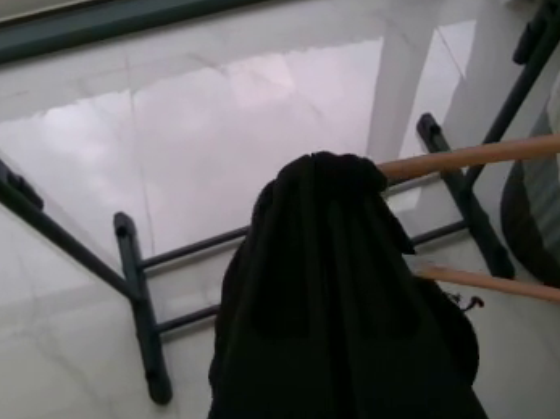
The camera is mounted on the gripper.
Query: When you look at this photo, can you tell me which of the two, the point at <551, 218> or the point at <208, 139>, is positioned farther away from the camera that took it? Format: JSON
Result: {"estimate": "point at <208, 139>"}
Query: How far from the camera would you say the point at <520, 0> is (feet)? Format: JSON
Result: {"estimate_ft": 4.6}
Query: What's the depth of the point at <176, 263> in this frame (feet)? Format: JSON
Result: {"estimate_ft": 3.7}
